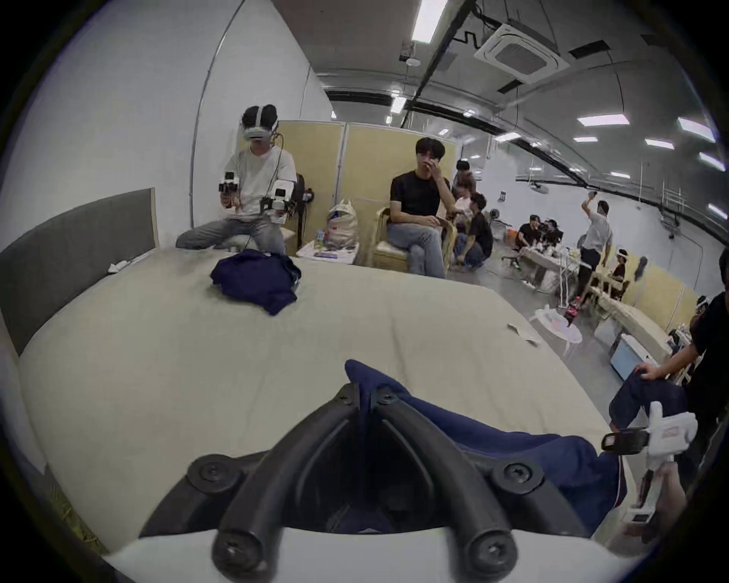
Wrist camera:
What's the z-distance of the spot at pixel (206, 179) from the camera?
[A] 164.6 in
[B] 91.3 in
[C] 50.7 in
C
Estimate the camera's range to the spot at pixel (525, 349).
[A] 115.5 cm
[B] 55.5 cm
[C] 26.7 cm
B
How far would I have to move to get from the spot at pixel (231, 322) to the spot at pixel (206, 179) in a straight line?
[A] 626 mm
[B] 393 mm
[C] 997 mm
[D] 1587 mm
D
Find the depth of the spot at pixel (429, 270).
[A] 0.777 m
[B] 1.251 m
B
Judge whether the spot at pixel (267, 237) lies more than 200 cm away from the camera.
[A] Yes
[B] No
B
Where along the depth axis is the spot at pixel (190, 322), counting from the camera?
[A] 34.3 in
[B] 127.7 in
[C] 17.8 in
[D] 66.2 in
C
